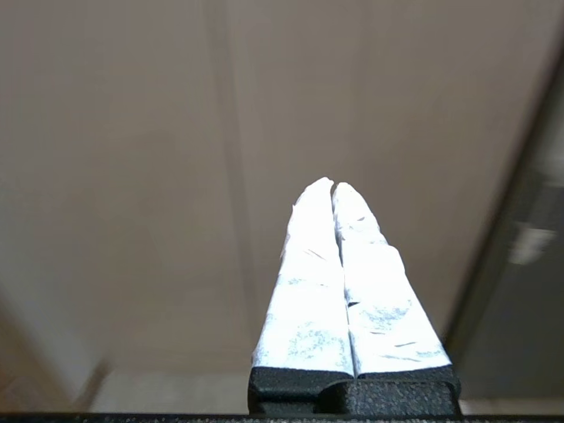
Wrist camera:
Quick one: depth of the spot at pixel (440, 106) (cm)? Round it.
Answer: About 63 cm
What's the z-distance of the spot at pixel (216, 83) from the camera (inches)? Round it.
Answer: About 25 in
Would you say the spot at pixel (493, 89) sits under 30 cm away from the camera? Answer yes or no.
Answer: No
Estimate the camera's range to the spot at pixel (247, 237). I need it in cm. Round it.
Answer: About 86 cm
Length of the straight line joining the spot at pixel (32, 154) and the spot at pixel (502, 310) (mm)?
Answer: About 1020 mm
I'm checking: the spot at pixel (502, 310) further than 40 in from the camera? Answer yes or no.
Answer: No
